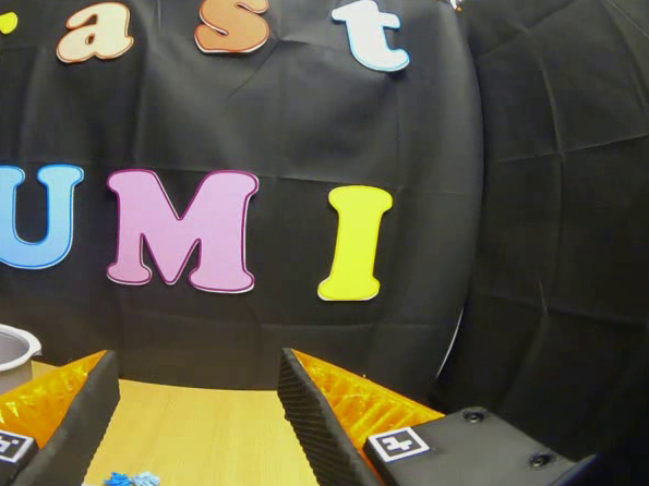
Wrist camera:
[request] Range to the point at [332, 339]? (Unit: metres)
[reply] The camera is 0.627 metres from the point at [332, 339].
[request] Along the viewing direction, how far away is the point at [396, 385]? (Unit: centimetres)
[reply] I'd say 71.8 centimetres.
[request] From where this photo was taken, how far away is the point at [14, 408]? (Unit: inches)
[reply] I'd estimate 2.1 inches.
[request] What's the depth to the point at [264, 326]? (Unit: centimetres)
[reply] I'd say 57.9 centimetres.
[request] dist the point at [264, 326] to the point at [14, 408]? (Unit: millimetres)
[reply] Straight line: 536 millimetres.
